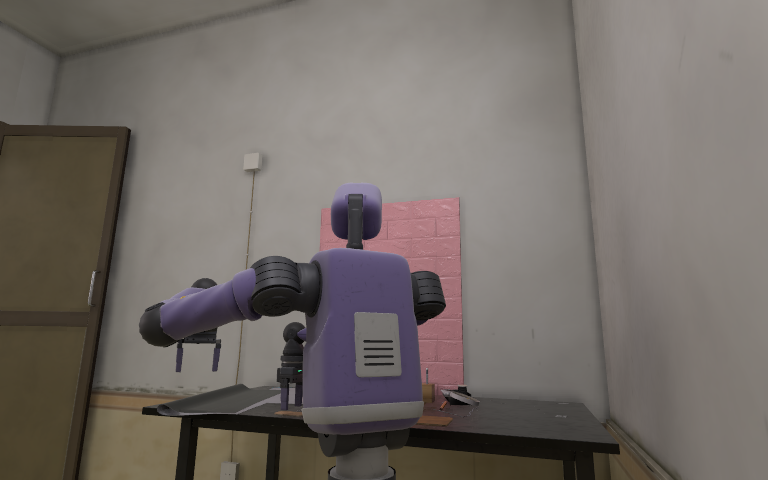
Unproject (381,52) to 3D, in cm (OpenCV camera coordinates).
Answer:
(-1.1, -84.8, 197.9)

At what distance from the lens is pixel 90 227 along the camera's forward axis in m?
2.180

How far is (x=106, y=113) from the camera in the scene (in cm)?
245.2

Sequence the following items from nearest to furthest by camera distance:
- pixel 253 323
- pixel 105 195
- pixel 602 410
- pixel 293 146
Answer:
1. pixel 602 410
2. pixel 253 323
3. pixel 293 146
4. pixel 105 195

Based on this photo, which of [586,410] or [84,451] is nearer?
[586,410]

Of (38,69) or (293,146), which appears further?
(38,69)

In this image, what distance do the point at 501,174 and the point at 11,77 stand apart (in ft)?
8.837

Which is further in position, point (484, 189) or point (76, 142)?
point (76, 142)

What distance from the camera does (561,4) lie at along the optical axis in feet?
5.789

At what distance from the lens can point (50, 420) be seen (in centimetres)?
198.3

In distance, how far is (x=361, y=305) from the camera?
2.580 ft

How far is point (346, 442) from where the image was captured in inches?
28.59

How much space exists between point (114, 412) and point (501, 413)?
177.0 cm

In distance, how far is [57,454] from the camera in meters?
1.952

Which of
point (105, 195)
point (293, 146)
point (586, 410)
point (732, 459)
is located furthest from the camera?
point (105, 195)

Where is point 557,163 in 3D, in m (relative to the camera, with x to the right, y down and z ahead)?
(0.648, -0.286, 1.635)

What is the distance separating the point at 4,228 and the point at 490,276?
235.6 centimetres

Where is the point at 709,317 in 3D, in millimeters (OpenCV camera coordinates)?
(452, 108, 608)

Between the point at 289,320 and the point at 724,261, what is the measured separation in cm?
155.6

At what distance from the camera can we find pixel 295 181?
1972 mm

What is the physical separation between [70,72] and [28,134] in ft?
1.886

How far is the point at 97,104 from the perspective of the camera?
2.491m

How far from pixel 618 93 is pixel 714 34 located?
0.549 meters
